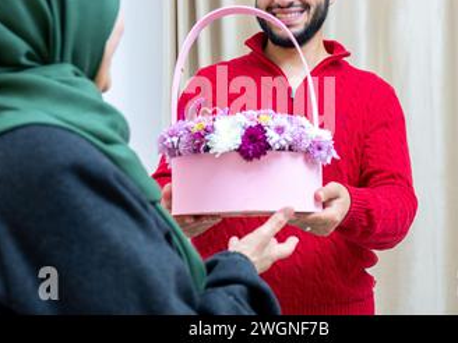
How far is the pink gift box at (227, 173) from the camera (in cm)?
162.4
